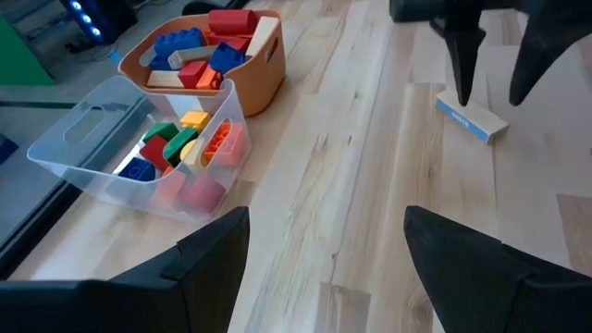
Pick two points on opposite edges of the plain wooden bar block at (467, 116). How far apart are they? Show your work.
Real span: about 2.9 cm
Edges: (461, 125), (477, 103)
Apparent span = sqrt((477 - 461)^2 + (125 - 103)^2) = 27 px
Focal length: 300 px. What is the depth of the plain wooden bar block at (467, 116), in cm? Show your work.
Depth = focal length * real span / apparent span = 300 * 2.9 / 27 = 32.2 cm
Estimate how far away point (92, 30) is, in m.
3.238
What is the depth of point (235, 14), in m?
0.408
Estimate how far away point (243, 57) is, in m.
0.368
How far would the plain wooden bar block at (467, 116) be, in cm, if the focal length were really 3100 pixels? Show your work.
Depth = focal length * real span / apparent span = 3100 * 2.9 / 27 = 333.0 cm
